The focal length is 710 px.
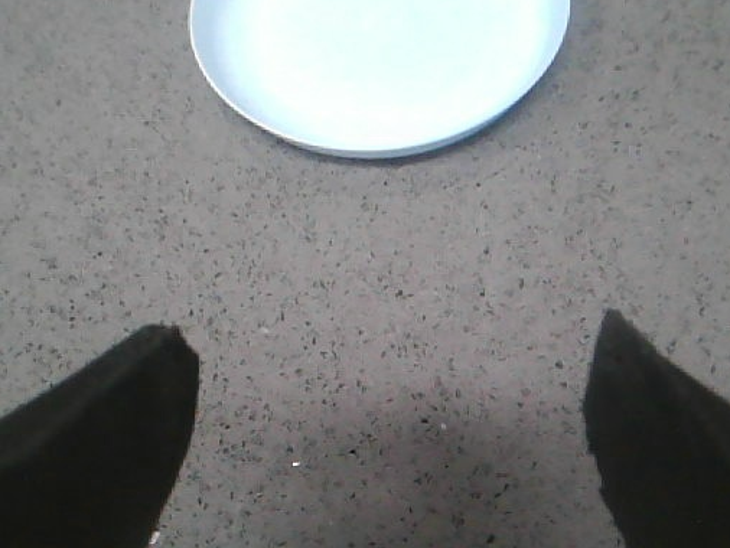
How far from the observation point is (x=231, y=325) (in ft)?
0.96

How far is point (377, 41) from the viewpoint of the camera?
0.35 m

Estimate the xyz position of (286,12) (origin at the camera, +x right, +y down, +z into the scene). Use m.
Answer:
(-0.041, -0.136, 0.360)

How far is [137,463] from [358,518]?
0.577 feet

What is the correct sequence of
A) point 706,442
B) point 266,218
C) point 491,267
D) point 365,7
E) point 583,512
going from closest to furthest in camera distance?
point 706,442
point 583,512
point 491,267
point 266,218
point 365,7

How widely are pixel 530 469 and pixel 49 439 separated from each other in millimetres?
207

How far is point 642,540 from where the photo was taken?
0.308 ft

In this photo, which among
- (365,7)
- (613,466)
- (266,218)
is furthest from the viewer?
(365,7)

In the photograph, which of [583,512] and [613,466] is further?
[583,512]

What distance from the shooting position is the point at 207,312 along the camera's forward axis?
11.62 inches

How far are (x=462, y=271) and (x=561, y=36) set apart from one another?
11.9 centimetres

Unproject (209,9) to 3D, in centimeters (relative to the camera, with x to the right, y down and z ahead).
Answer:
(-7.8, -13.3, 35.0)

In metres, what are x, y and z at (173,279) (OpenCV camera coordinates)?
(-0.080, 0.002, 0.303)

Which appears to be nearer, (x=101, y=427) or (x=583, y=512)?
(x=101, y=427)

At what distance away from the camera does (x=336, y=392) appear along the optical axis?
276mm

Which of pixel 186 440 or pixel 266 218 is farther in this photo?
pixel 266 218

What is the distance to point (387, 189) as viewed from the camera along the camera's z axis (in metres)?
0.31

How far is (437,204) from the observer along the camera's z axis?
30.6 cm

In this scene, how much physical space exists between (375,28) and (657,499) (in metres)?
0.30

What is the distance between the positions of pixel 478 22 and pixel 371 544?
0.24m

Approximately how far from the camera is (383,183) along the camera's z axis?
31.3 cm

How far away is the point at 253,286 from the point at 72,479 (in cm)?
21.6

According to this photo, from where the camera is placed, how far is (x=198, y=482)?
0.27 metres
